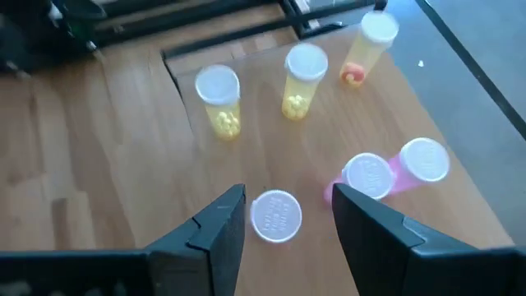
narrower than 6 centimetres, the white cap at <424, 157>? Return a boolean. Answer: true
